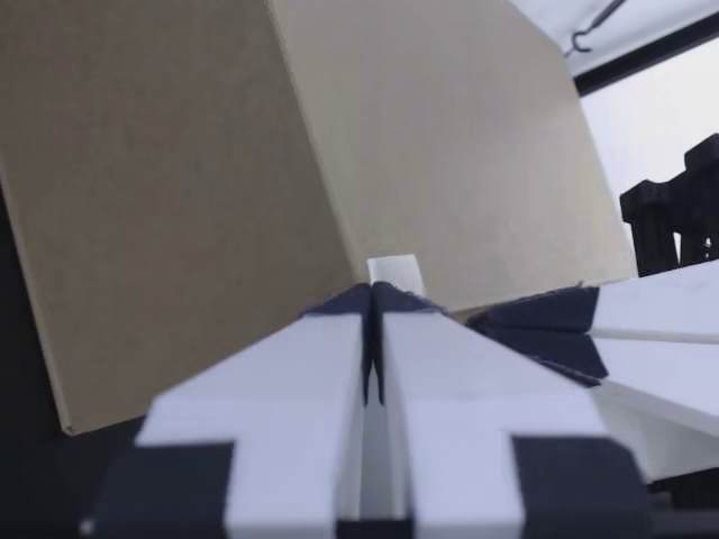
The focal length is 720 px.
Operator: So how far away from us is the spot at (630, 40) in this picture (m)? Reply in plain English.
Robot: The depth of the spot at (630, 40) is 0.654 m.
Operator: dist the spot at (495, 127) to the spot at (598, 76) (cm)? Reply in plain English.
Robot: The segment joining the spot at (495, 127) and the spot at (598, 76) has a length of 41.5 cm.
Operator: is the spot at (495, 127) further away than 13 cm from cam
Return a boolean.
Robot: True
